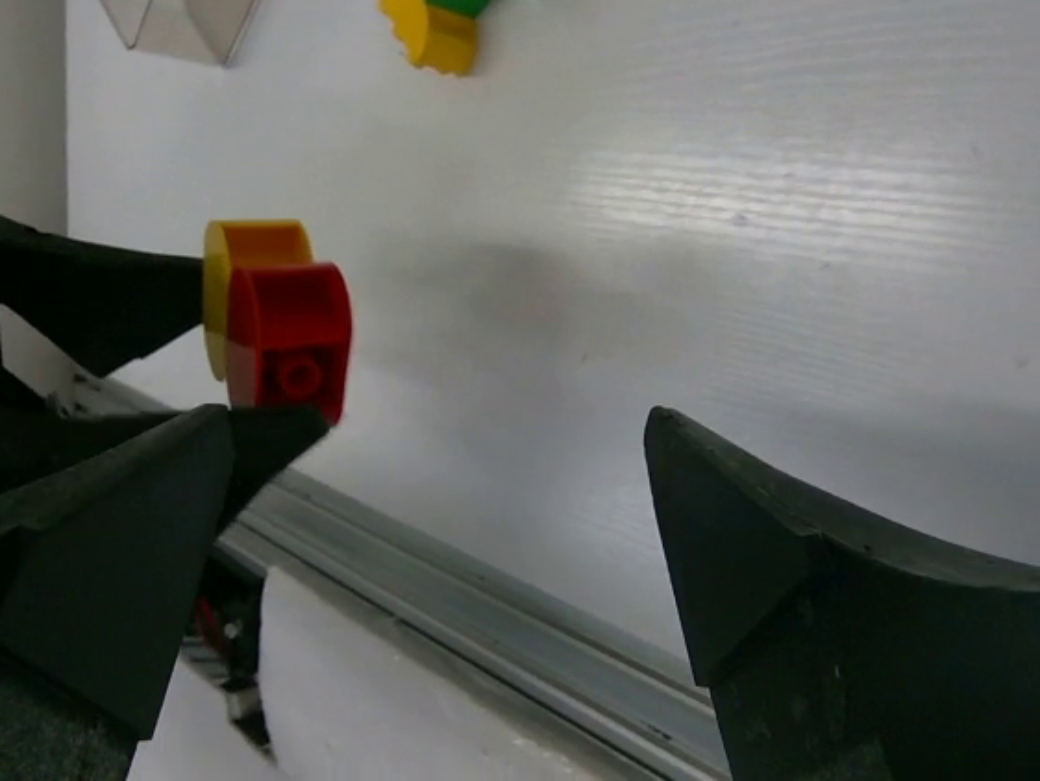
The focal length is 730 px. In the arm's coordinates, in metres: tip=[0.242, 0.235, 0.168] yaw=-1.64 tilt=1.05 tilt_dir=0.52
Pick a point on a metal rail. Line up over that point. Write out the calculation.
Metal rail: pixel (559, 635)
Where the gripper would land: (745, 366)
Error right in the image ≈ -0.086 m
Error up in the image ≈ -0.130 m
Image right, in the arm's axes = (cos(yaw), sin(yaw)) = (cos(-1.64), sin(-1.64)) = (-0.069, -0.998)
Image up, in the arm's axes = (-sin(yaw), cos(yaw)) = (0.998, -0.069)
Move = error right * image right + error up * image up = -0.086 * (-0.069, -0.998) + (-0.130) * (0.998, -0.069) = (-0.124, 0.095) m
Target = tip + move = (0.242, 0.235) + (-0.124, 0.095) = (0.118, 0.330) m
Length of the move = sqrt((-0.124)^2 + 0.095^2) = 0.156 m
Lined up to begin with (within 0.02 m)? 0.156 >= 0.02, so no
